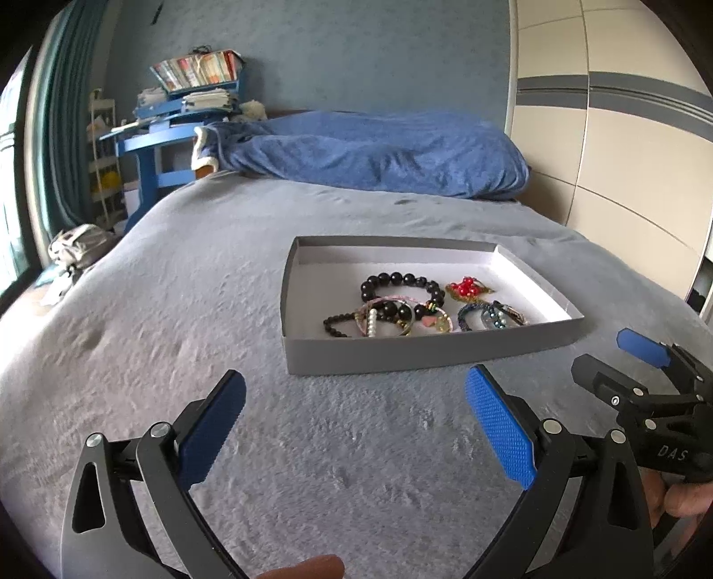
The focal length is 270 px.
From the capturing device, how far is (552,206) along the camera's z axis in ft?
4.413

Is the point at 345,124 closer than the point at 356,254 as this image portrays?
No

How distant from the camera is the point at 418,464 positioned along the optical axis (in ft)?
0.436

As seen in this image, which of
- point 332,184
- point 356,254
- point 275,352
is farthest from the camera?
point 332,184

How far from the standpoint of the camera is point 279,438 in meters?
0.141

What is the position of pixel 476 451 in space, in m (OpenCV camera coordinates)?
(0.074, 0.097, 0.138)

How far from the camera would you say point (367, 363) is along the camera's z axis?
0.186 meters

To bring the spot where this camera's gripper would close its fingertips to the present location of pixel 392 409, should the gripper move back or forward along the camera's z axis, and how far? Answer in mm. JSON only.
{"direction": "forward", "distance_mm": 37}

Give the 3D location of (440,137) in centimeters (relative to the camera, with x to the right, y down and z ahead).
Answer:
(35.8, -67.2, 100.0)

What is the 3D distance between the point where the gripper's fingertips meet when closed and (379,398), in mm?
59

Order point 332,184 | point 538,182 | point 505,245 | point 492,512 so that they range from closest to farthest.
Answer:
1. point 492,512
2. point 505,245
3. point 332,184
4. point 538,182

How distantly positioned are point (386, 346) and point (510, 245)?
17.96 inches

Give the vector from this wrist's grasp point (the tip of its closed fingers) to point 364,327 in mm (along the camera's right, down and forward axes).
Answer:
(7, -6, 107)

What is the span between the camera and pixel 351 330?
9.18 inches

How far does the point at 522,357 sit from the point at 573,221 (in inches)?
60.92

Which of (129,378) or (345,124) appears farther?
(345,124)

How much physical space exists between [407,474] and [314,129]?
1287mm

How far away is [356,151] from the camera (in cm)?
94.3

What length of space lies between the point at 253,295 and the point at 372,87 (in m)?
1.795

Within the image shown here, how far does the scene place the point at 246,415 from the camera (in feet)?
0.499

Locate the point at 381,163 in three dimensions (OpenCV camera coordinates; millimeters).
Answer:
(94, -495, 956)

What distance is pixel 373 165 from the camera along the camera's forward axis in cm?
95.2

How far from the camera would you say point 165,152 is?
1.418 meters

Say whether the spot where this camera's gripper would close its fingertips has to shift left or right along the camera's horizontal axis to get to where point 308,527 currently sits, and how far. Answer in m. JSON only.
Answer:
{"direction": "left", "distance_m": 0.023}

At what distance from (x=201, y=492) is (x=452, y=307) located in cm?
27.2

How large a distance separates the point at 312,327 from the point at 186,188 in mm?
660

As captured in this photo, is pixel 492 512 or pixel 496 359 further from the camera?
pixel 496 359
